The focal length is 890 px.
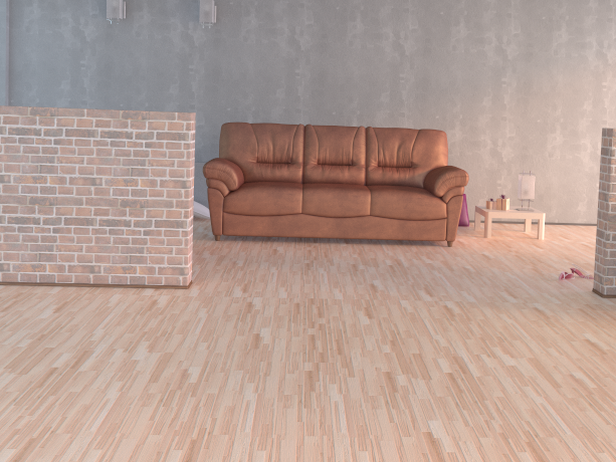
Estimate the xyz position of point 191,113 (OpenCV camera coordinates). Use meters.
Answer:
(-0.69, -0.70, 5.32)

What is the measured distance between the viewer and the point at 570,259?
272 inches

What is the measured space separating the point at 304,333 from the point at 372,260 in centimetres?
225

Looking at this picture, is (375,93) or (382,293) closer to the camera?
(382,293)

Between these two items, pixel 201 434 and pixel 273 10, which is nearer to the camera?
pixel 201 434

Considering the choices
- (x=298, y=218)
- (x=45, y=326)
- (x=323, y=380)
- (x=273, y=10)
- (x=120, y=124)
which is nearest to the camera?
(x=323, y=380)

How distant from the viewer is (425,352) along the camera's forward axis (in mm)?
4164

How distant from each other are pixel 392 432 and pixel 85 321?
2051 mm

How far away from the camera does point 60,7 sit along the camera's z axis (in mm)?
8792

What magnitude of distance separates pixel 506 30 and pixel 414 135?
176cm

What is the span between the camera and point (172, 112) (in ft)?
17.4

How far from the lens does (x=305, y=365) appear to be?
392cm

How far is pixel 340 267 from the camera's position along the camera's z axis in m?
6.30

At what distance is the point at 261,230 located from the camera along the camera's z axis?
7.34 m

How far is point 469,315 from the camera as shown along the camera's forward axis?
16.1 ft

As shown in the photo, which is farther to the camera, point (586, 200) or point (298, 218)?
point (586, 200)

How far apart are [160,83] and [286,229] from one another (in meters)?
2.49

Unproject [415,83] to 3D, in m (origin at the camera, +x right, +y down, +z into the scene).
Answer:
(1.09, -1.49, 8.91)

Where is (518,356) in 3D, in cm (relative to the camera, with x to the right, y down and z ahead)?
(98, 58, 412)

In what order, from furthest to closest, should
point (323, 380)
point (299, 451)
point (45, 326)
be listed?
point (45, 326)
point (323, 380)
point (299, 451)

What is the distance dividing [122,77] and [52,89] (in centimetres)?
68

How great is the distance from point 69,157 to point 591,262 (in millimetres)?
3927

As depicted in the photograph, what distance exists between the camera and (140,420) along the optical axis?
322 cm
